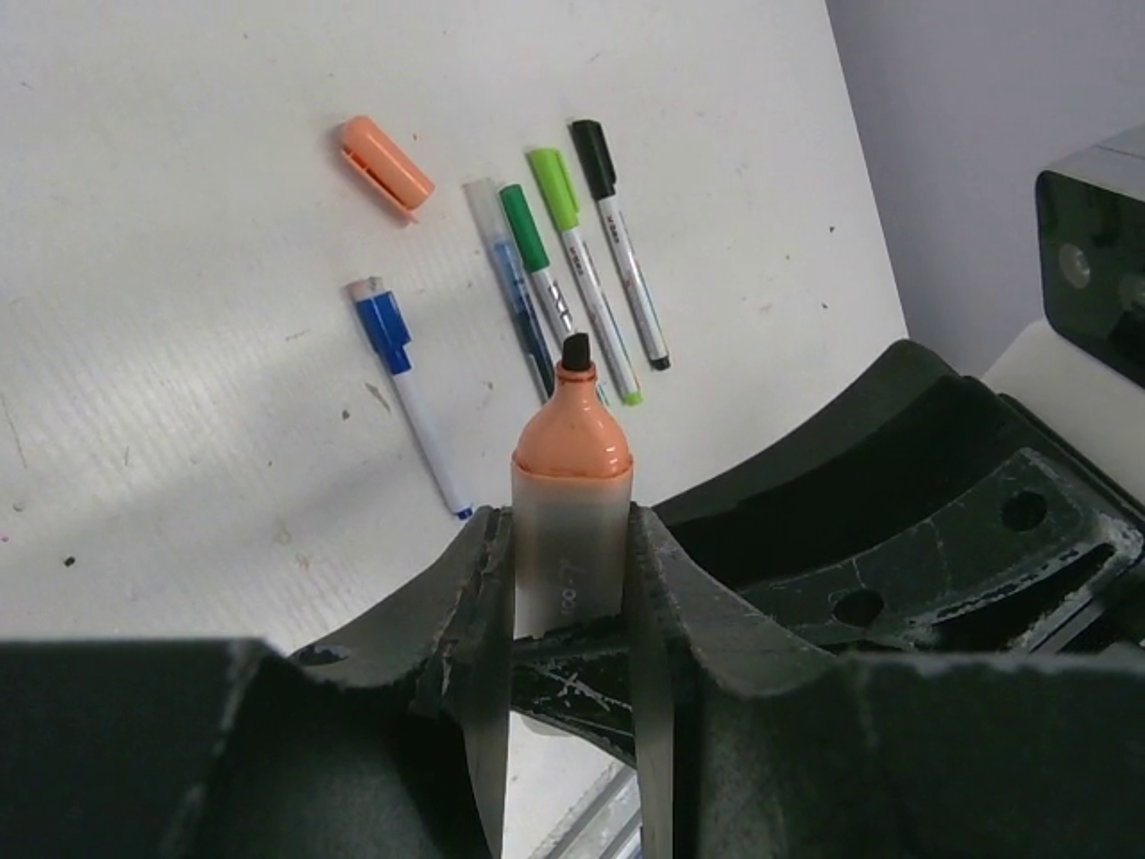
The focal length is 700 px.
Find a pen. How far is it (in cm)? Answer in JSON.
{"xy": [591, 144], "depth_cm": 36.7}
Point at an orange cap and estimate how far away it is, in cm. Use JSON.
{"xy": [371, 153], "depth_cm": 27.7}
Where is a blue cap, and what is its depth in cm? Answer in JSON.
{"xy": [380, 314], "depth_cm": 28.4}
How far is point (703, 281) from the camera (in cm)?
43.9
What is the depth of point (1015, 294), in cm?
59.0
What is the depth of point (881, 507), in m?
0.16
